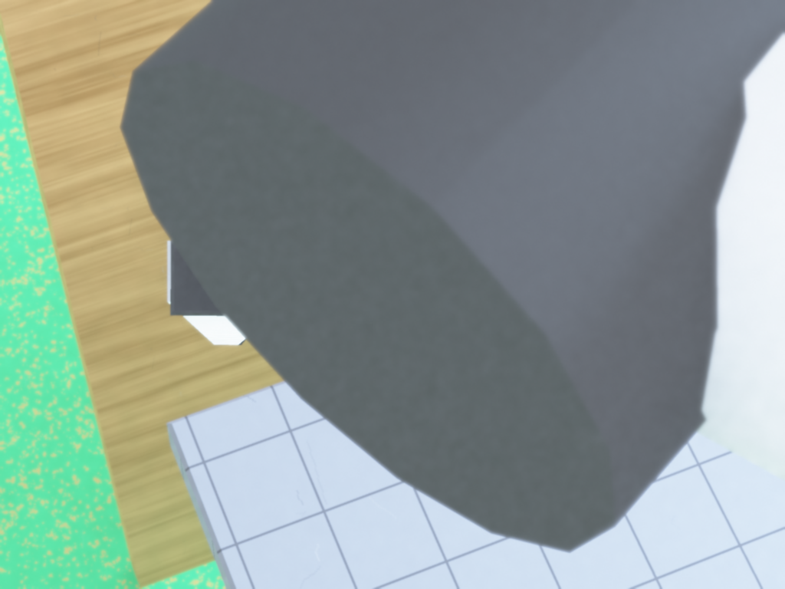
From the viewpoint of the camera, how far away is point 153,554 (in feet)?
4.983

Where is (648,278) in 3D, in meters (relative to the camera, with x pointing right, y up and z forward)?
(0.032, 0.002, 0.242)

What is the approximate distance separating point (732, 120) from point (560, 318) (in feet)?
0.118

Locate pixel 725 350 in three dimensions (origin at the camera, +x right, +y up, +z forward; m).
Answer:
(0.043, -0.007, 0.254)

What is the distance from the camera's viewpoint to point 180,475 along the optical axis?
1.400 m

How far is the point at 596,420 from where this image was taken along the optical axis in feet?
0.793

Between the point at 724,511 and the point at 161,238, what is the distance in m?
0.376

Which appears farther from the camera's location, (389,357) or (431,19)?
(389,357)

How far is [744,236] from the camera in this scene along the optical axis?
0.247 metres

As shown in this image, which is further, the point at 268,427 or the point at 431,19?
the point at 268,427

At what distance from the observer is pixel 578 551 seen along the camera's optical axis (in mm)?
851

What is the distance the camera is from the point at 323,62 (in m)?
0.240

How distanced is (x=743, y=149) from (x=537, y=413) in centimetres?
4.2

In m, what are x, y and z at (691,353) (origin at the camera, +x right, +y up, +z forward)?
(0.038, -0.008, 0.250)

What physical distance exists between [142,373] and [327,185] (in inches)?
39.14

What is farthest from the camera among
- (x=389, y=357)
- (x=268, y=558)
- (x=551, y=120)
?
(x=268, y=558)

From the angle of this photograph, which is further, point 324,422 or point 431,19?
point 324,422

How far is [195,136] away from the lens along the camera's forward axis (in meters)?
0.266

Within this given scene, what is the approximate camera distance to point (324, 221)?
0.256 metres

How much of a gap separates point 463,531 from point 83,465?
2.681 feet

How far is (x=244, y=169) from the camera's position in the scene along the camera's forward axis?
26.3 centimetres

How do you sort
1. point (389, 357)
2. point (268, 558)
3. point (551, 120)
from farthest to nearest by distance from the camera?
point (268, 558), point (389, 357), point (551, 120)

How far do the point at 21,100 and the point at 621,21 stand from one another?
0.708 m
